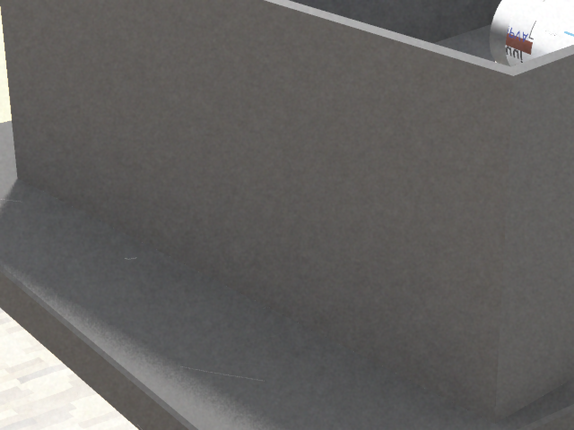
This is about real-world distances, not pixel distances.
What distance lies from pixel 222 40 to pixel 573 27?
1.094 ft

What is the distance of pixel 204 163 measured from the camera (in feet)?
2.575

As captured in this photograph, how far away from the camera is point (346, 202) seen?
707 millimetres

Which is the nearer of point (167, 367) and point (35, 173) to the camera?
point (167, 367)

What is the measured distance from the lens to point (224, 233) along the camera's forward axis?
2.593ft

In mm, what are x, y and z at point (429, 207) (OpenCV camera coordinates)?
(65, -3, 665)

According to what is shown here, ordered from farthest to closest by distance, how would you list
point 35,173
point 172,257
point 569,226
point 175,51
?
point 35,173
point 172,257
point 175,51
point 569,226

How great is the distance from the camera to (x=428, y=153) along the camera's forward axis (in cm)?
65.5

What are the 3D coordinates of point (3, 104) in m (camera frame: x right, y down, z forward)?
(-0.461, -0.180, 2.376)

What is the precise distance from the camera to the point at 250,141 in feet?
2.458

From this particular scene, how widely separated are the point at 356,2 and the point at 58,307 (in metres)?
0.417

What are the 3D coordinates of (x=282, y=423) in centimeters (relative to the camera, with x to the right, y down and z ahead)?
(-0.2, 9.7, 67.8)

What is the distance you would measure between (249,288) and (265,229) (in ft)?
0.137

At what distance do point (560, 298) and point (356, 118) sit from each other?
127 millimetres

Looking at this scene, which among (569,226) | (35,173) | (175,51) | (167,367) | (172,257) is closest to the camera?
(569,226)

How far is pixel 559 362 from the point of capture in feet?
2.288

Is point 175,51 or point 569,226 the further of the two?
point 175,51

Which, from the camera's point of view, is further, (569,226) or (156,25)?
(156,25)

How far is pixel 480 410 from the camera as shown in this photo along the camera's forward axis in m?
0.680

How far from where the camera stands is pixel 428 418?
0.680 metres

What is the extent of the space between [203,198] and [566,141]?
0.228 metres

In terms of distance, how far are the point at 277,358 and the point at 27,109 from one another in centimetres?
27.4

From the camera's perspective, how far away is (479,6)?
1.200 meters
